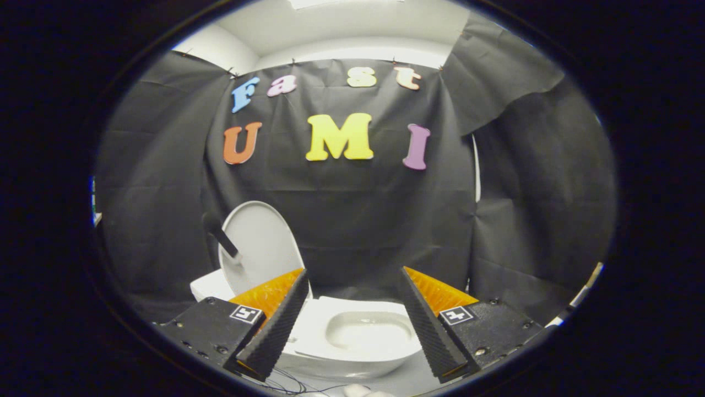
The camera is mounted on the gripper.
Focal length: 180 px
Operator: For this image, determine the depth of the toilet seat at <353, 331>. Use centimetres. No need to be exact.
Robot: 40 cm.
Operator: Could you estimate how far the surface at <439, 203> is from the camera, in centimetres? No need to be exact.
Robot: 100 cm.
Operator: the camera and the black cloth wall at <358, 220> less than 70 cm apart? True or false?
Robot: False.
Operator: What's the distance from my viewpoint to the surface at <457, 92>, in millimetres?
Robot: 744 mm.
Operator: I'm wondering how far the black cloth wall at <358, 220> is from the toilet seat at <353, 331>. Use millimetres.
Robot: 734 mm.
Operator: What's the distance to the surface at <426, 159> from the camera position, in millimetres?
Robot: 995 mm.
